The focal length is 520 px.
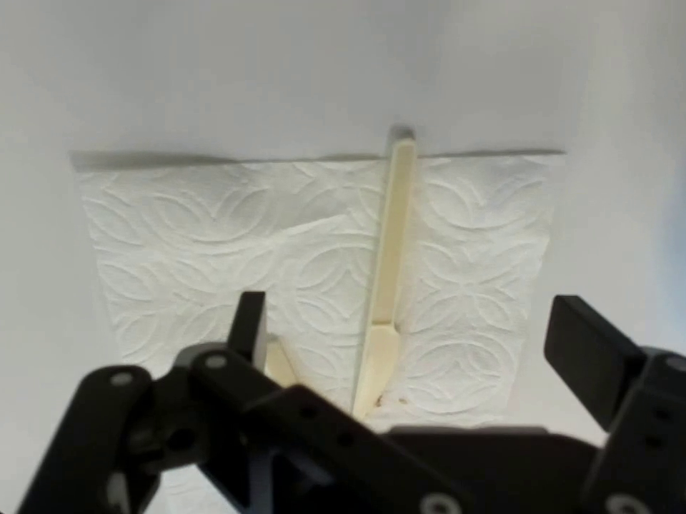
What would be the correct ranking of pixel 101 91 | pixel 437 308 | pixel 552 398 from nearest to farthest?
1. pixel 101 91
2. pixel 437 308
3. pixel 552 398

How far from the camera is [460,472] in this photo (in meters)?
0.087

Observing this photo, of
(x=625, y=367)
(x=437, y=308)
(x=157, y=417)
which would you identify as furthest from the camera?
(x=437, y=308)

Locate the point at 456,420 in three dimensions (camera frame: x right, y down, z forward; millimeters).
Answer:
(57, 83, 269)

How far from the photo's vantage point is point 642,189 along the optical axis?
209 millimetres

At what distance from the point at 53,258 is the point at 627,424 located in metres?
0.201

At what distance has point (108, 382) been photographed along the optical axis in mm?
102

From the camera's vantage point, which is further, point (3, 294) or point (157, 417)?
point (3, 294)

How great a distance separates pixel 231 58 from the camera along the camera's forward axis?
17.1cm

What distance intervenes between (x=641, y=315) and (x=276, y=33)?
19.6cm

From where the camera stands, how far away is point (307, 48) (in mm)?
172

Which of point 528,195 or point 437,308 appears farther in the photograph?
point 437,308

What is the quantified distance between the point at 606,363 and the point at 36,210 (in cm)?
19.6

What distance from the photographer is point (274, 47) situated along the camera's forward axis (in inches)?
6.72

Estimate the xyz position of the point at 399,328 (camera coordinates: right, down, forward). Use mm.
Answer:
(25, 32, 236)

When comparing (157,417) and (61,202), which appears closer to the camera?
(157,417)

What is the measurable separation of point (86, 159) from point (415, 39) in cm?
12.2

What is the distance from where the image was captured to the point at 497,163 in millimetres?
198

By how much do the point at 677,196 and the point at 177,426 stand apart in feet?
0.663

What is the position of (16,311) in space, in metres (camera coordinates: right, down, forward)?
(-0.141, 0.024, 0.216)

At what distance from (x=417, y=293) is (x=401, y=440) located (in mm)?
135

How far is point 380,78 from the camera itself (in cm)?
17.9

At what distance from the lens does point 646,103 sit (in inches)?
7.54
